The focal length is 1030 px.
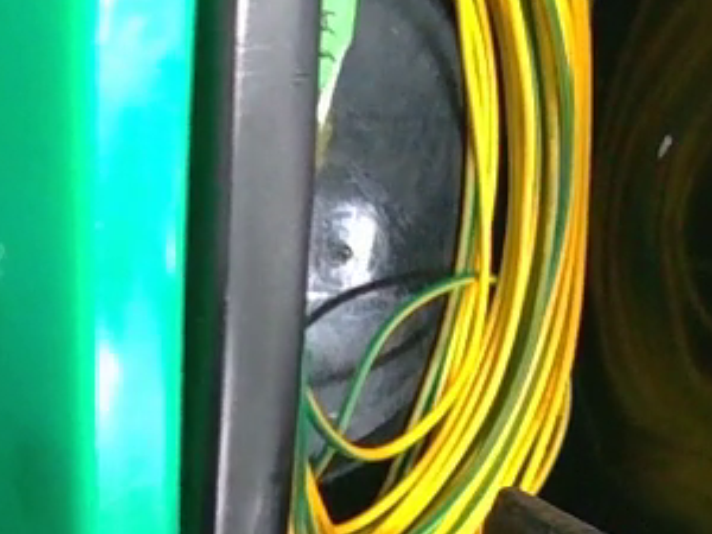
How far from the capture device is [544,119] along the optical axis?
0.196m

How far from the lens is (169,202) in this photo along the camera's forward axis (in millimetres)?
100

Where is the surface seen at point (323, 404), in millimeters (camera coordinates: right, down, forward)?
(-6, 25, 189)

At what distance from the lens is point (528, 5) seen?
191 millimetres

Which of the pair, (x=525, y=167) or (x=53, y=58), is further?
(x=525, y=167)

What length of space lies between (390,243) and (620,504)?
0.064 metres

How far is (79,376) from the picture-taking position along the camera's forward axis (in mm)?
98

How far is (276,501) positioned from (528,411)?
91mm

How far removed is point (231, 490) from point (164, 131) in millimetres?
37

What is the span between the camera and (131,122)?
3.83 inches

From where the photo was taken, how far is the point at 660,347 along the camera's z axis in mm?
196

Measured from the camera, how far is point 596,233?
211mm

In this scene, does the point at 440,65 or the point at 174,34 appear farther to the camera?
the point at 440,65

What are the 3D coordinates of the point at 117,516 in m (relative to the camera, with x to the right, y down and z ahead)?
(-0.024, 0.025, 0.100)

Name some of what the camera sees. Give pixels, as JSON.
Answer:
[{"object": "yellow cable coil", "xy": [542, 162]}]

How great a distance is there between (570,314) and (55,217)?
0.113 meters

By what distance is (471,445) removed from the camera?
0.620 feet

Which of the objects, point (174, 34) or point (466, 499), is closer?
point (174, 34)
